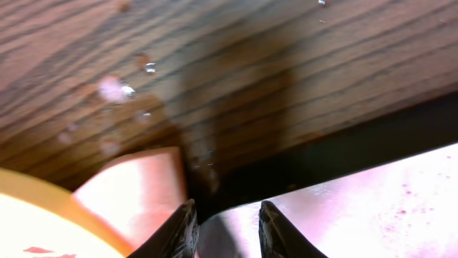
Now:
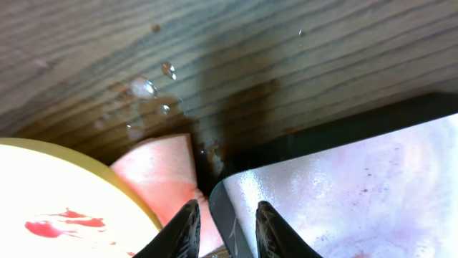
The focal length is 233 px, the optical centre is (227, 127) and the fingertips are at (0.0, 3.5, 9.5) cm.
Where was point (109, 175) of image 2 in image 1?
[70, 206]
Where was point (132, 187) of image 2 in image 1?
[101, 222]
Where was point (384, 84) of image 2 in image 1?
[440, 69]
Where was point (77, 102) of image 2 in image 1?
[33, 110]
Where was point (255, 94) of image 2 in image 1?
[261, 92]
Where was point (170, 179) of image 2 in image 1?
[149, 212]
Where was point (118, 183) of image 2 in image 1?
[81, 217]
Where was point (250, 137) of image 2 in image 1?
[258, 148]
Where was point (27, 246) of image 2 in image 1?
out of view
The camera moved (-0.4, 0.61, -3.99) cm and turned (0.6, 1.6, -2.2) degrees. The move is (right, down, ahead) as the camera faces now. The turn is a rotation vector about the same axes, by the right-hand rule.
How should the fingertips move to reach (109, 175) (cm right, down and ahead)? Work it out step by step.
Same point in image 1: (70, 206)
Lens distortion: small
With the camera's turn undone = (70, 206) rotated by (-0.6, -1.6, 2.2) degrees = (57, 204)
Parallax in x = 57 - 109 = -52 px
Pixels from centre = 57 - 227 = -170 px
Depth = (focal length × move right - pixels from centre × move ahead) / parallax = (233 × (-0.4) - (-170) × (-3.99)) / (-52) = (-93.2 - 678.3) / (-52) = -771.5 / (-52) = 14.8 cm
Right of the camera = (x - centre x) × depth / focal length = (109 - 227) × 14.8 / 233 = -7.5 cm
Down from the camera = (y - centre y) × depth / focal length = (175 - 127) × 14.8 / 233 = 3.0 cm
Offset = (right, down, depth) - fingertips = (-7.5, 3.0, 14.8) - (0.0, 3.5, 9.5) = (-7.5, -0.5, 5.3) cm
Is that point where the fingertips would close? no
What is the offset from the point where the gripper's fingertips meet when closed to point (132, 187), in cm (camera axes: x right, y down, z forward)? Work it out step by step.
Same point in image 1: (101, 222)
Lens distortion: small
With the camera's turn undone = (101, 222) rotated by (-0.6, -1.6, 2.2) degrees = (88, 221)
Parallax in x = 88 - 132 = -44 px
Pixels from centre = 88 - 227 = -139 px
Depth = (focal length × move right - pixels from centre × move ahead) / parallax = (233 × (-0.4) - (-139) × (-3.99)) / (-44) = (-93.2 - 554.61) / (-44) = -647.81 / (-44) = 14.7 cm
Right of the camera = (x - centre x) × depth / focal length = (132 - 227) × 14.7 / 233 = -6.0 cm
Down from the camera = (y - centre y) × depth / focal length = (187 - 127) × 14.7 / 233 = 3.8 cm
Offset = (right, down, depth) - fingertips = (-6.0, 3.8, 14.7) - (0.0, 3.5, 9.5) = (-6.0, 0.3, 5.2) cm
Is that point where the fingertips would close? no
